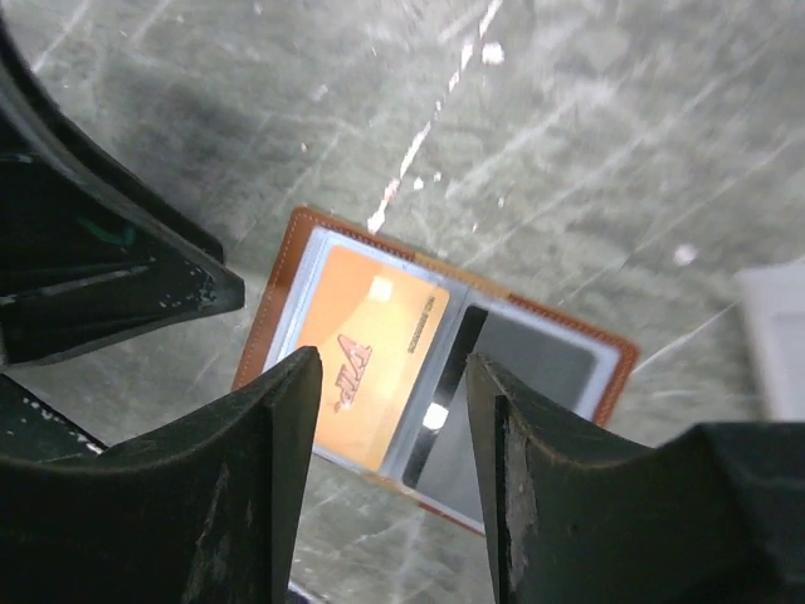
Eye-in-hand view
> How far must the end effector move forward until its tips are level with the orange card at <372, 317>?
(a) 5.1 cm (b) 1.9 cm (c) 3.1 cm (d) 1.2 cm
a
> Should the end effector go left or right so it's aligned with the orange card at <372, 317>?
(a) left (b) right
a
